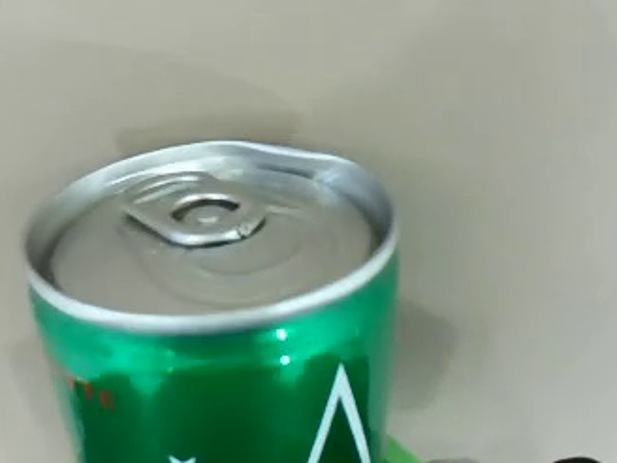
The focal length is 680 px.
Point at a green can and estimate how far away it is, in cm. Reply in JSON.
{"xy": [215, 279], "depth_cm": 9.8}
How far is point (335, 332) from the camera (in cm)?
9.5
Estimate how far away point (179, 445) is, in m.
0.097
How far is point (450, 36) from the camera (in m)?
0.104
